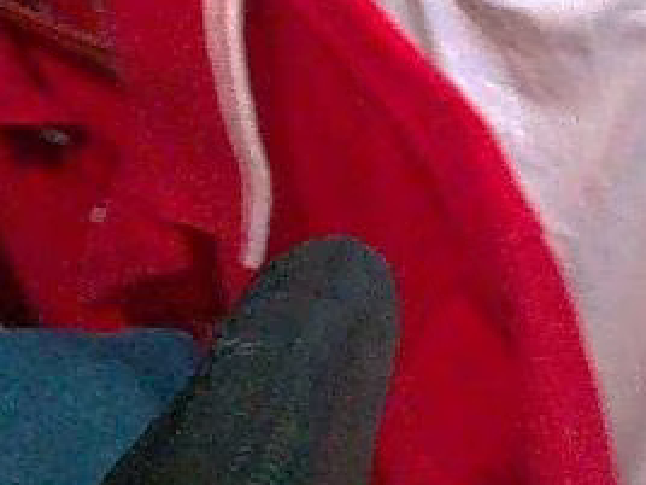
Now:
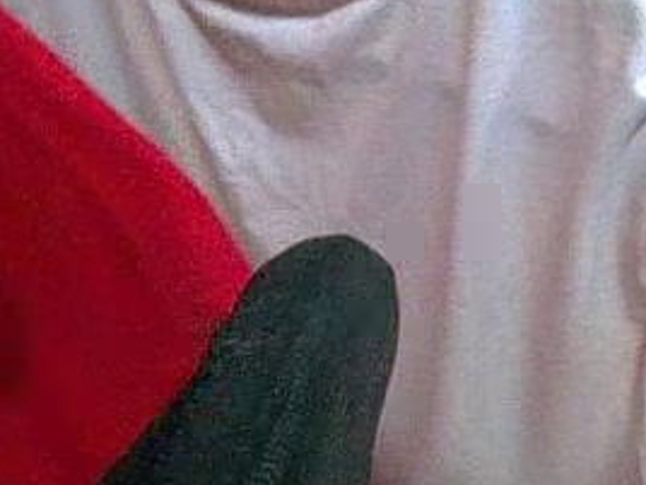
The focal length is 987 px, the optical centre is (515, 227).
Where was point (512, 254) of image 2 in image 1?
out of view
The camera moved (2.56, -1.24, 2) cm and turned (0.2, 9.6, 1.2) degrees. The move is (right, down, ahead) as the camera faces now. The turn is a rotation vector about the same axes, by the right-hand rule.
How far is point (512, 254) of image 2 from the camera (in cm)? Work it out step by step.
In image 1: out of view, so can't triangulate
Depth by eye ≈ 27.6 cm
